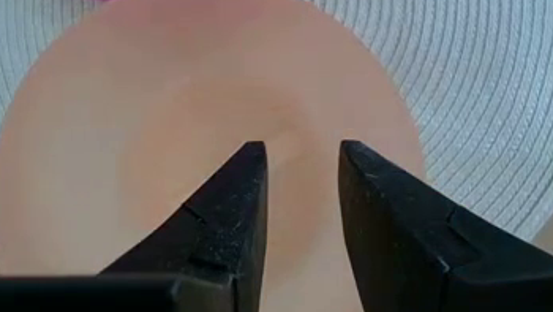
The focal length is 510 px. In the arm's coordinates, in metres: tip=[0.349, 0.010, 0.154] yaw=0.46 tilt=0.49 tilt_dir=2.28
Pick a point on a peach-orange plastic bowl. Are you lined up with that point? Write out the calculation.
Peach-orange plastic bowl: at (207, 141)
Spot straight below the gripper: (329, 155)
Offset right in the picture ≈ -0.060 m
Offset up in the picture ≈ 0.006 m
Picture right, in the arm's axes = (cos(yaw), sin(yaw)) = (cos(0.46), sin(0.46)) = (0.896, 0.444)
Picture up, in the arm's axes = (-sin(yaw), cos(yaw)) = (-0.444, 0.896)
Move = offset right × picture right + offset up × picture up = -0.060 × (0.896, 0.444) + 0.006 × (-0.444, 0.896) = (-0.056, -0.021) m
New position = tip + move = (0.349, 0.010) + (-0.056, -0.021) = (0.293, -0.011) m
Distance to move = √((-0.056)² + (-0.021)²) = 0.060 m
Lined up (within 0.02 m)? 0.060 ≥ 0.02, so no
